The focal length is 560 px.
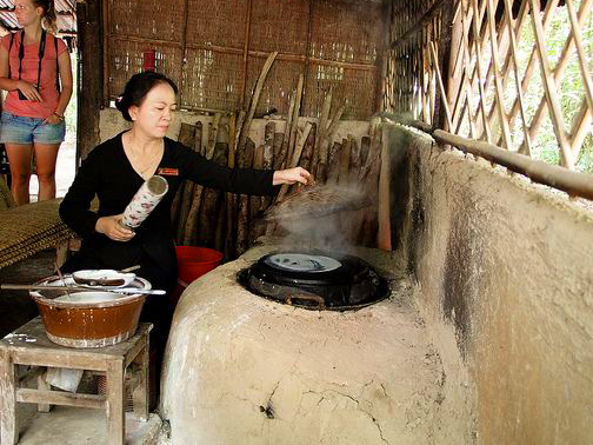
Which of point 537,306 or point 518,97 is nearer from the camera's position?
point 537,306

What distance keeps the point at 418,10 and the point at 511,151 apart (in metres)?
2.48

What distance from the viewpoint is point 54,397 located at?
8.18 feet

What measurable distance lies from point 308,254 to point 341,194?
0.66 metres

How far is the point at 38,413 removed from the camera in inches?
111

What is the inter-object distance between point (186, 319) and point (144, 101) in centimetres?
123

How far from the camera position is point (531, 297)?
1.48 metres

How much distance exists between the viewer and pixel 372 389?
2.23 meters

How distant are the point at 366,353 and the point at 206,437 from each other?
87 centimetres

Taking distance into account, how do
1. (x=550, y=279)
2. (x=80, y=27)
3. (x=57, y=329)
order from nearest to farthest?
(x=550, y=279) → (x=57, y=329) → (x=80, y=27)

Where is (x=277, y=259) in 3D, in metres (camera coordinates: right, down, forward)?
(-0.11, 0.21, 3.17)

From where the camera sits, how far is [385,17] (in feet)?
17.6

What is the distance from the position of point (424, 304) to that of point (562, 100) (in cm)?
196

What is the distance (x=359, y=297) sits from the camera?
2.87 metres

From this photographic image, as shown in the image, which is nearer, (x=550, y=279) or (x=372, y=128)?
(x=550, y=279)

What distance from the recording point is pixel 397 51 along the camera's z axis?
15.7 feet

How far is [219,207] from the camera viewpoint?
18.1 feet

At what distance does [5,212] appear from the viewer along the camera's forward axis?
4287 mm

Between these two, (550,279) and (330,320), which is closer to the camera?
(550,279)

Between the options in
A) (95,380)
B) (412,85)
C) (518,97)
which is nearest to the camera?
(518,97)

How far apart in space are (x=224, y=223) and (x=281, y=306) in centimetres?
292

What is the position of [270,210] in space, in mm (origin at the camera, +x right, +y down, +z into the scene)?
(-187, -88, 3943)

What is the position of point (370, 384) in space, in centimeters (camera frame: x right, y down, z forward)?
(29, 64, 224)
